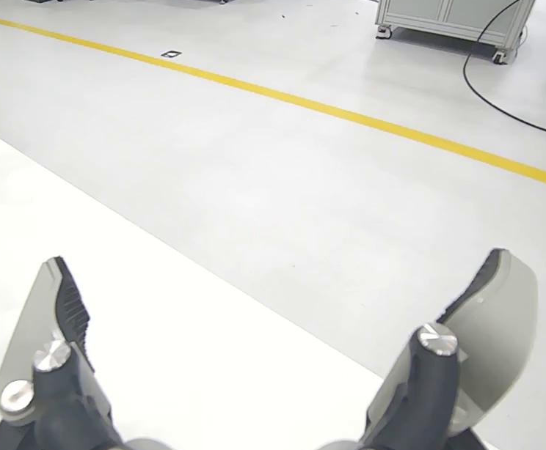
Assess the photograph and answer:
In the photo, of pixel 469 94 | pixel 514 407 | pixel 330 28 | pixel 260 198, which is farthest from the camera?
pixel 330 28

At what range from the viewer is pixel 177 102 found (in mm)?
1825

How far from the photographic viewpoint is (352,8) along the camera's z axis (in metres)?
3.034

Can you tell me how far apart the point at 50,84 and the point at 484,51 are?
113.29 inches

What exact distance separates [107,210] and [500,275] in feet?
1.541

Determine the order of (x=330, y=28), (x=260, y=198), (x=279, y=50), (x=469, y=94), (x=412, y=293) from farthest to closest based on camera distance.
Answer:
(x=330, y=28) → (x=279, y=50) → (x=469, y=94) → (x=260, y=198) → (x=412, y=293)

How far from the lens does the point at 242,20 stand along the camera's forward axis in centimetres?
266.9

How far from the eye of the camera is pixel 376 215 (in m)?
1.322

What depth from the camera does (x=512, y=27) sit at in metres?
2.190

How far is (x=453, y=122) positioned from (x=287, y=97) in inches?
34.52

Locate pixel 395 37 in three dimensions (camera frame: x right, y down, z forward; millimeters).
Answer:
(899, -1386, 2579)

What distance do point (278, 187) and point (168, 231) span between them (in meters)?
0.463

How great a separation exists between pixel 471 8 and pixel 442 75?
0.523 m

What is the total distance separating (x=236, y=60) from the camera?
7.138 ft

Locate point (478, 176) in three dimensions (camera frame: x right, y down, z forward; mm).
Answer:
(877, -213, 1504)

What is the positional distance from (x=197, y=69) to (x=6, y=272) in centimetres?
194.1

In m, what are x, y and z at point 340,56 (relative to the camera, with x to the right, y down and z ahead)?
(0.436, -1.122, 2.321)

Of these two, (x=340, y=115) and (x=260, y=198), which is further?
(x=340, y=115)

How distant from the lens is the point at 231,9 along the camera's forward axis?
283.8 centimetres

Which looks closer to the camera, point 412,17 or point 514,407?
point 514,407

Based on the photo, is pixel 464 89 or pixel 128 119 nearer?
pixel 128 119

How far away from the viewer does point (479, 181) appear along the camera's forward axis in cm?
147.6

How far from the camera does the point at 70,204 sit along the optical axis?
18.57 inches
